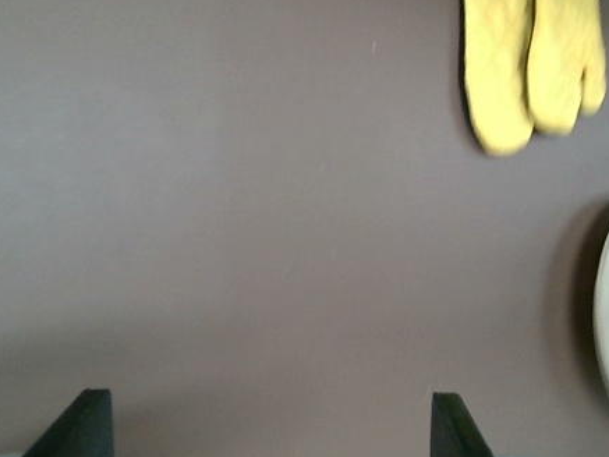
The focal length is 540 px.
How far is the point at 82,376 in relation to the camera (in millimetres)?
371

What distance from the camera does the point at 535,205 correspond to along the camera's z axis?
1.943 ft

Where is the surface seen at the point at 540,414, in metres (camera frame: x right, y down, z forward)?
(0.255, 0.201, 0.590)

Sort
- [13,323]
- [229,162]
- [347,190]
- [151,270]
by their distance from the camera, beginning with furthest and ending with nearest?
[347,190]
[229,162]
[151,270]
[13,323]

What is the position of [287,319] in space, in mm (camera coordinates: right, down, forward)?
(-14, 74, 447)

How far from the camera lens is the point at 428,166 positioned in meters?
0.521

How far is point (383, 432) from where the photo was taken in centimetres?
49.1

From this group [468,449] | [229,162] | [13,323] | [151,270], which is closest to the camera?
[468,449]

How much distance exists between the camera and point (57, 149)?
36.5 cm

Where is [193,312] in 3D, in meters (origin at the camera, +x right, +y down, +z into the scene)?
(-0.083, 0.063, 0.409)

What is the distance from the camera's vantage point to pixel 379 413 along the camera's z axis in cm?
49.0

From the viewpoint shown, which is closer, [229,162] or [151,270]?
[151,270]

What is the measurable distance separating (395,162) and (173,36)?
22.5cm

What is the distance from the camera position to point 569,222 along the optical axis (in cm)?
61.9

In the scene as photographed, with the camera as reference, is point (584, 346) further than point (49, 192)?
Yes

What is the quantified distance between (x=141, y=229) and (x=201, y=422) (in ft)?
0.497

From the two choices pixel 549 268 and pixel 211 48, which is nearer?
pixel 211 48

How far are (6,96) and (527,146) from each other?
50.2cm

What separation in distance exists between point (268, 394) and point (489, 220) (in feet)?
0.947

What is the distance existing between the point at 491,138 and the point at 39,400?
0.455 metres

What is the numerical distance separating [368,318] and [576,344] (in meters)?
0.293

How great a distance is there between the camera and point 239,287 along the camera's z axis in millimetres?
427

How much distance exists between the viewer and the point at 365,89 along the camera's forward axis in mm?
487
